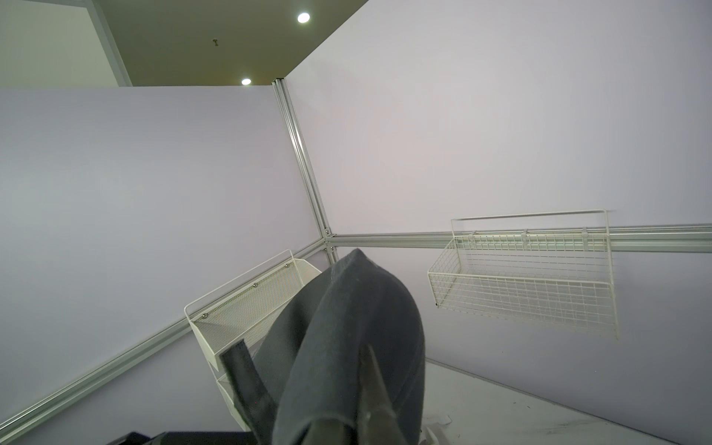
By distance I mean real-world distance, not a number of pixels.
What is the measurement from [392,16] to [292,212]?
58.5 centimetres

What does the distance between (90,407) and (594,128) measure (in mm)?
1036

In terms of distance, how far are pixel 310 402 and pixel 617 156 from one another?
55.6 centimetres

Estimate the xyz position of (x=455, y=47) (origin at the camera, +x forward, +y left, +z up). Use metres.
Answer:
(0.485, -0.204, 0.308)

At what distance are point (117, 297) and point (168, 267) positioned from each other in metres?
0.103

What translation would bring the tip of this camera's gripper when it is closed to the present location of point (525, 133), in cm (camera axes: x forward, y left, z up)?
(36.2, -31.9, 19.4)

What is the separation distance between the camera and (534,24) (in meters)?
0.404

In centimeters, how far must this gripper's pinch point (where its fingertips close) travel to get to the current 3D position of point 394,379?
2.3

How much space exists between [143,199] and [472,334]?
0.888 meters

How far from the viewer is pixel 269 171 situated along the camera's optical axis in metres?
0.808

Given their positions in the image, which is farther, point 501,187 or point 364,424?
point 501,187

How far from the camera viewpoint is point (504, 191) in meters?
0.510

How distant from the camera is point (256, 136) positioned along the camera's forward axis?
2.570ft

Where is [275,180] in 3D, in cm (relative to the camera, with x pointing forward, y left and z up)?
(82.3, 25.1, 11.4)

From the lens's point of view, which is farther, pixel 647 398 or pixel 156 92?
pixel 156 92

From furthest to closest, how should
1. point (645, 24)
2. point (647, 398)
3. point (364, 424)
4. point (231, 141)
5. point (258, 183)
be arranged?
point (258, 183)
point (231, 141)
point (647, 398)
point (645, 24)
point (364, 424)

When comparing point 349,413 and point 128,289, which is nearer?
point 349,413

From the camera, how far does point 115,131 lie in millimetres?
549

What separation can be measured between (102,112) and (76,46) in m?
0.270

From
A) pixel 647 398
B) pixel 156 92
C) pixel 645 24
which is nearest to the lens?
pixel 645 24

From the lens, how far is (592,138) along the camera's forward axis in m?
0.404

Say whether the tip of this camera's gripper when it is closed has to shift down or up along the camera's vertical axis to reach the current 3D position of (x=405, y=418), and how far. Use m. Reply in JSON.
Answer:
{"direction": "down", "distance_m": 0.027}

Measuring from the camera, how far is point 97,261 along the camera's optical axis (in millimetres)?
518

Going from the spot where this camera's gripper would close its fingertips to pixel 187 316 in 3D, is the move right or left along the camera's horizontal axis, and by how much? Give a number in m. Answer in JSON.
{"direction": "left", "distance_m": 0.394}

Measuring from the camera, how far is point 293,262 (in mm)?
821

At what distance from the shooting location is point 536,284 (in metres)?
0.522

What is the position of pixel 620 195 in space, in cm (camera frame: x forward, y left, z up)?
(40.4, -43.8, 3.2)
